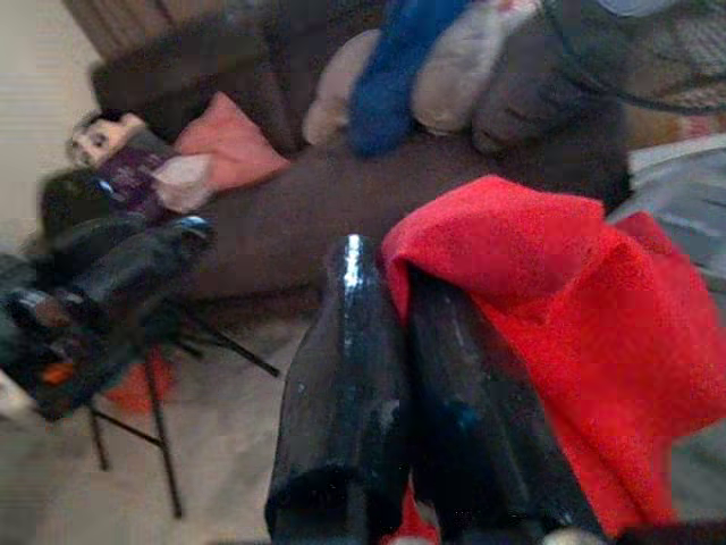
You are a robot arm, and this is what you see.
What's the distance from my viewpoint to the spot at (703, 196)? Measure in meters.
About 0.586 meters
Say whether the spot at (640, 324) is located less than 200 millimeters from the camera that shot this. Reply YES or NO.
YES
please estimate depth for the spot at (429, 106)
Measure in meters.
About 0.932 meters
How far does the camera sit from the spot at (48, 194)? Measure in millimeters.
About 1131 millimeters
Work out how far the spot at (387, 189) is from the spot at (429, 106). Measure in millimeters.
About 187 millimeters
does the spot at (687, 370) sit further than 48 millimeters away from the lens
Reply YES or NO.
YES
